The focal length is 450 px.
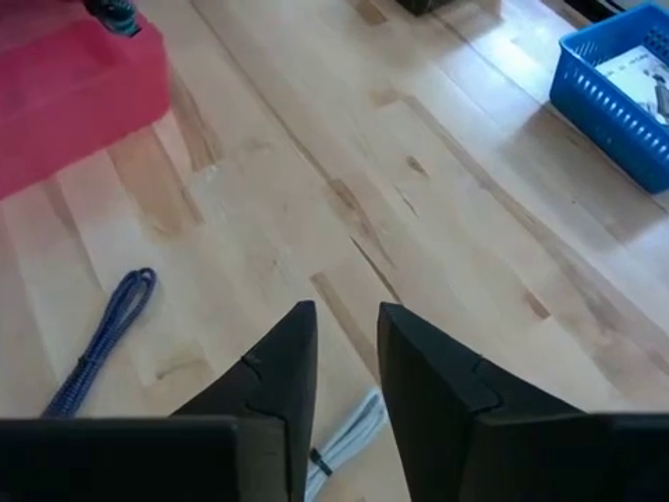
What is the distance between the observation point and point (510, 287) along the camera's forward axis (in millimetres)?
332

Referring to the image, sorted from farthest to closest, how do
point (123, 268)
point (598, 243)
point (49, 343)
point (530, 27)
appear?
point (530, 27) → point (598, 243) → point (123, 268) → point (49, 343)

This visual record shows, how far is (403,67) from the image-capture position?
43.6 cm

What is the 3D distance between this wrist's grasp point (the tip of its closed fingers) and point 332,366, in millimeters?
197

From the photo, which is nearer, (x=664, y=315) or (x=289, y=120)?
(x=664, y=315)

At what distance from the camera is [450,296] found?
326 millimetres

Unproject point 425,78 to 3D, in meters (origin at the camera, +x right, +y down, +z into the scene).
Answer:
(0.085, -0.162, 0.430)

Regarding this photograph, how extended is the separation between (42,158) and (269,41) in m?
0.24

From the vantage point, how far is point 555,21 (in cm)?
48.0

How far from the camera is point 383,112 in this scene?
1.335 feet

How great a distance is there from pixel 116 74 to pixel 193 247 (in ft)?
0.46

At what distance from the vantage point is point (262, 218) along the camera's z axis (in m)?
0.35

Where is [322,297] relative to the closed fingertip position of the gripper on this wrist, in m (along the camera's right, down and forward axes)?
(-0.014, 0.015, 0.211)

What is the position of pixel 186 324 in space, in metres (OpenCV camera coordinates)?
(-0.101, 0.050, 0.305)

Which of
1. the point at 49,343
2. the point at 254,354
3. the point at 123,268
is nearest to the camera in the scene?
the point at 254,354

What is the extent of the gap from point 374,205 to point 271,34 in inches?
8.78

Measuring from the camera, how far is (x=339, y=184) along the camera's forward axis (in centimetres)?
36.7

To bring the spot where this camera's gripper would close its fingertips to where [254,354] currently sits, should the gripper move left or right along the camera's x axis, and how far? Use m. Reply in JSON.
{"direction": "left", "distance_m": 0.019}

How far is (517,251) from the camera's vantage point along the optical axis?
34.7 cm

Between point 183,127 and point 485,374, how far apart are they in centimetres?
37.3

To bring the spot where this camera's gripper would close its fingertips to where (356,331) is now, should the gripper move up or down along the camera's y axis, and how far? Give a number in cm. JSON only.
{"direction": "down", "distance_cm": 3.6}

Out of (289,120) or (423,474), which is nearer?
(423,474)

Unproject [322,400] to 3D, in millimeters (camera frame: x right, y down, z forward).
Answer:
(-8, 94, 287)

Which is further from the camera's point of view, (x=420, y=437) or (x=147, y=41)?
(x=147, y=41)

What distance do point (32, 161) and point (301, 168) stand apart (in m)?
0.21

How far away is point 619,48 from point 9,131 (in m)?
0.51

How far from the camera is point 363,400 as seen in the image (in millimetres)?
276
